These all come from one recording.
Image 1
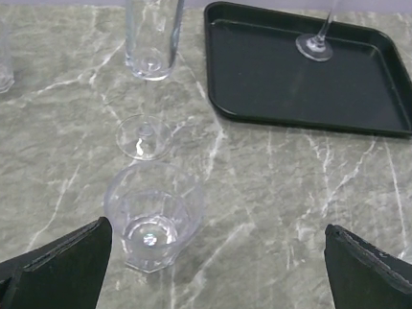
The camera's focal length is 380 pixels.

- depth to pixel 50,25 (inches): 22
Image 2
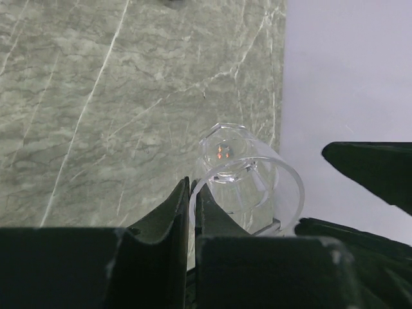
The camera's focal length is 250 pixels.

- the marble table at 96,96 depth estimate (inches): 11
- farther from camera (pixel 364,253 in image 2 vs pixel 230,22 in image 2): pixel 230,22 in image 2
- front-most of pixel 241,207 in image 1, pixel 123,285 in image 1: pixel 123,285 in image 1
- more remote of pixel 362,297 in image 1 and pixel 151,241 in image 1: pixel 151,241 in image 1
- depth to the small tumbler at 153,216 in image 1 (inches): 16
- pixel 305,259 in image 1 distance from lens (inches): 16
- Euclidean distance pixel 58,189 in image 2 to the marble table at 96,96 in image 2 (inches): 4
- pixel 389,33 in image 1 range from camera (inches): 28
